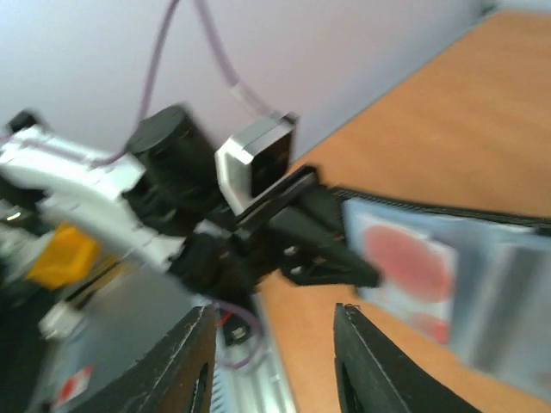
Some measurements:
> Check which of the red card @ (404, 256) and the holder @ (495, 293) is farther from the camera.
The red card.
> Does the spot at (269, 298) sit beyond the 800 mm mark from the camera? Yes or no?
No.
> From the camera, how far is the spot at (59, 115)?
647 mm.
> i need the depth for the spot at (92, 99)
647 mm.
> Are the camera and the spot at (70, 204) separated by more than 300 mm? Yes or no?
Yes.
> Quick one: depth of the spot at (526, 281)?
145 mm.
